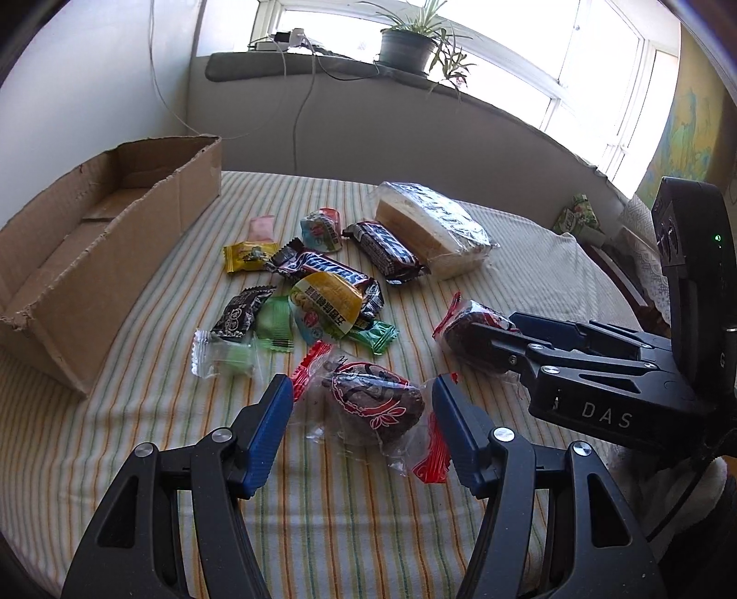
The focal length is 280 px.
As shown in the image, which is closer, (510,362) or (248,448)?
(248,448)

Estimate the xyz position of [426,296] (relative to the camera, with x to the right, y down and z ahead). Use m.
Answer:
(0.049, -0.006, 0.214)

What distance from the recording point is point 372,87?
0.500 meters

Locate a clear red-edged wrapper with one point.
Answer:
(376, 403)

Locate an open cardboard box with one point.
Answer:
(99, 257)

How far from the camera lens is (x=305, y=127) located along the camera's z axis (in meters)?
0.553

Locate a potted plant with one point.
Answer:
(408, 44)

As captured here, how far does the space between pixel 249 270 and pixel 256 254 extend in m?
0.013

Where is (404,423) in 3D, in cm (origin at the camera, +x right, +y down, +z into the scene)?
(1.7, 4.9, 11.1)

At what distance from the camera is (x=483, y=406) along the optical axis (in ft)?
0.492

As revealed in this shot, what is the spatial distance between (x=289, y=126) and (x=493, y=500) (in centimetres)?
70.6

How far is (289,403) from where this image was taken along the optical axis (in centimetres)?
10.8

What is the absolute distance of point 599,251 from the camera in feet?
2.356

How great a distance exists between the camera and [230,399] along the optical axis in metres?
0.121

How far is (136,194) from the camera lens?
229mm

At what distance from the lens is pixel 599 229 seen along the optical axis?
29.20 inches

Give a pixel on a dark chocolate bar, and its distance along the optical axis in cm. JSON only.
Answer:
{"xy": [384, 251], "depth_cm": 21.1}

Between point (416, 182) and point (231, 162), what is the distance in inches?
18.75

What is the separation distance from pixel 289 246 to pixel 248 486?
0.553 ft

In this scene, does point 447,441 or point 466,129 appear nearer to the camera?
point 447,441

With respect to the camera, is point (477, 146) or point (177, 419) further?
point (477, 146)

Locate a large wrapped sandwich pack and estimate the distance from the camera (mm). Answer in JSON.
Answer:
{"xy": [433, 230], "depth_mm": 218}
